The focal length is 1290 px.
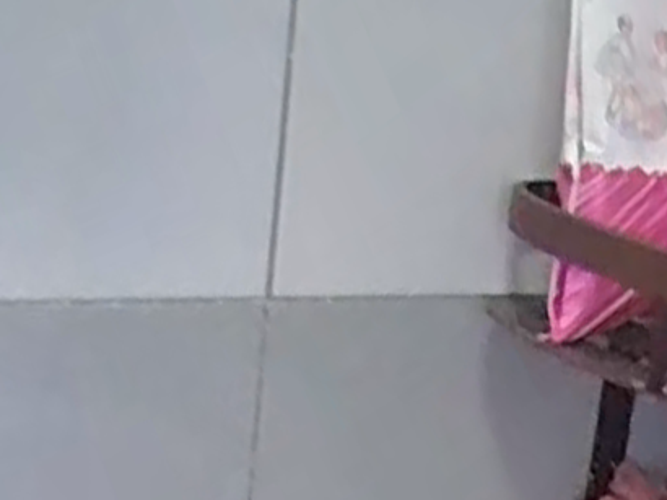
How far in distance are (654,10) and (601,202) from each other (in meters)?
0.079

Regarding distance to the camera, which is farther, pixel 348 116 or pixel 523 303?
pixel 348 116

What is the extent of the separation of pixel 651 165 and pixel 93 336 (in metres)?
0.215

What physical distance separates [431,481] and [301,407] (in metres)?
0.076

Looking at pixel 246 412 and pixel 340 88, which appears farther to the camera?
pixel 340 88

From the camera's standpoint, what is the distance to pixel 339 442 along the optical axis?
0.532 meters

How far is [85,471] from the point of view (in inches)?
19.51

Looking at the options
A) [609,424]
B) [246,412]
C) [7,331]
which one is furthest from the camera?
[609,424]

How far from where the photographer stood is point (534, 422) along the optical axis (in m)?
0.560

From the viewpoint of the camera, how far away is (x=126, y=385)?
484 millimetres

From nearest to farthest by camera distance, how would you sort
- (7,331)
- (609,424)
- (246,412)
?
(7,331) → (246,412) → (609,424)

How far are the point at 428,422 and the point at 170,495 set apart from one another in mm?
110

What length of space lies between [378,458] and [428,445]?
0.89 inches

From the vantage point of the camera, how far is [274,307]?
0.506 m

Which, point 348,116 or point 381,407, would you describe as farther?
point 348,116

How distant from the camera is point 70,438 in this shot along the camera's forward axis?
1.601 ft

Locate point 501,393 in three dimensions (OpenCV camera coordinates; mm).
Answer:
(72, 61, 549)

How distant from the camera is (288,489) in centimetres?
53.4

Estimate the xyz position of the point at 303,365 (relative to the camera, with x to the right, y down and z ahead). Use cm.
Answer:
(-1.2, 4.5, 51.1)

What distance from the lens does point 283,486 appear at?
533 millimetres

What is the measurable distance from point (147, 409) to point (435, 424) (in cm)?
12.4

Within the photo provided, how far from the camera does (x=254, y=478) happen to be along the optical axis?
1.729 ft

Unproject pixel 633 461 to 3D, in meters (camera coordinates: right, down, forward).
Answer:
(0.138, 0.098, 0.589)
